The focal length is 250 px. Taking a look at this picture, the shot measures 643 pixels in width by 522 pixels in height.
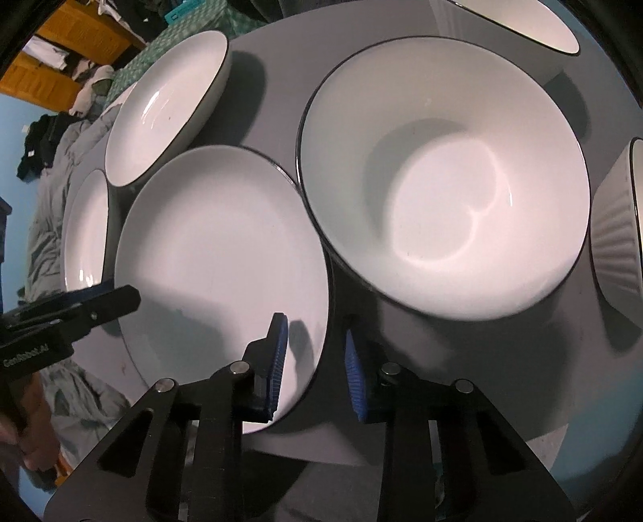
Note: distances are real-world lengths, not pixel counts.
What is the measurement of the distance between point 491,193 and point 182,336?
0.728 ft

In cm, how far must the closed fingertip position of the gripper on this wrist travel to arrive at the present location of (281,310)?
2.0

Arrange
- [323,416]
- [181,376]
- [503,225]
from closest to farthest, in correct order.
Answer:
[503,225], [323,416], [181,376]

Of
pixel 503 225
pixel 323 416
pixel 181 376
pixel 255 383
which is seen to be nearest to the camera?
pixel 255 383

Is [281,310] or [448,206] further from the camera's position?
[281,310]

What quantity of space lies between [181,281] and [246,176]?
0.09 meters

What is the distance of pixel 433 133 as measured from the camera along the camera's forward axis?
0.11m

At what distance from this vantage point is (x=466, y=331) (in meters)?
0.11

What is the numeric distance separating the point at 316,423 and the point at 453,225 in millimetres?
138

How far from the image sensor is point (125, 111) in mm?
184

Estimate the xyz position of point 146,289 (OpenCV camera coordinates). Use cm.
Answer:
(-12.9, 2.2, 16.2)

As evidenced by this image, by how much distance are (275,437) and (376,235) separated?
5.75 inches

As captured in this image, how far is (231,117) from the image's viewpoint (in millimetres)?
161

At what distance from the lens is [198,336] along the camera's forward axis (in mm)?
158

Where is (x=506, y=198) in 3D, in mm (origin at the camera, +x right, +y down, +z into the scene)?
(105, -34, 101)

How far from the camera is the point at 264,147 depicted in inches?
5.90

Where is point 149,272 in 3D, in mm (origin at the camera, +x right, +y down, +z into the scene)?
(-126, 8, 164)

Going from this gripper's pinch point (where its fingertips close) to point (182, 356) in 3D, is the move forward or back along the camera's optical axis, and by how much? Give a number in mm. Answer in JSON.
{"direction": "forward", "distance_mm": 28}

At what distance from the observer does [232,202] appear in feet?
0.48

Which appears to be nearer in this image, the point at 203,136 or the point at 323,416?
the point at 323,416

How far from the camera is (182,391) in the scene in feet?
0.21

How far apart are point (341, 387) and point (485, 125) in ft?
0.57

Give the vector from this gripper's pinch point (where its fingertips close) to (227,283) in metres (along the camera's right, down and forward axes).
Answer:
(-0.054, -0.023, 0.021)

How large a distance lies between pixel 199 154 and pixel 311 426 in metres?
0.19

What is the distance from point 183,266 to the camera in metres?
0.16

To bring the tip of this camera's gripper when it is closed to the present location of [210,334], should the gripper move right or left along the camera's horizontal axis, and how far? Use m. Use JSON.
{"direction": "left", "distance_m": 0.070}

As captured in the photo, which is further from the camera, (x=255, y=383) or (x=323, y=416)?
(x=323, y=416)
